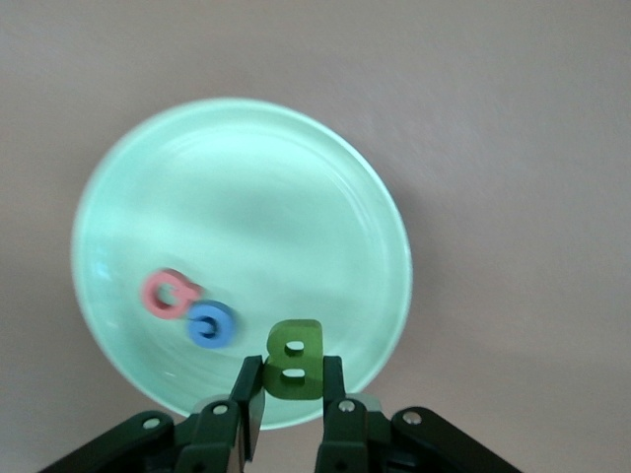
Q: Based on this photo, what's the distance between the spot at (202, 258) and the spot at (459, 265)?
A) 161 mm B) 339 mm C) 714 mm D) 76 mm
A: A) 161 mm
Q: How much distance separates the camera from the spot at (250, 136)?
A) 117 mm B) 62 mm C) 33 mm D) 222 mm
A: D) 222 mm
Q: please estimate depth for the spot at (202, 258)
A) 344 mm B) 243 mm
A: B) 243 mm
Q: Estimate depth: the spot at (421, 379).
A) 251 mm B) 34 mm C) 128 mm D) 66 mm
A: A) 251 mm
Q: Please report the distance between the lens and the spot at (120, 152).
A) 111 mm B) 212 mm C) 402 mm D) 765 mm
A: B) 212 mm
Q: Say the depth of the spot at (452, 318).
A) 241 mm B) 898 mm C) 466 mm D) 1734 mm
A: A) 241 mm
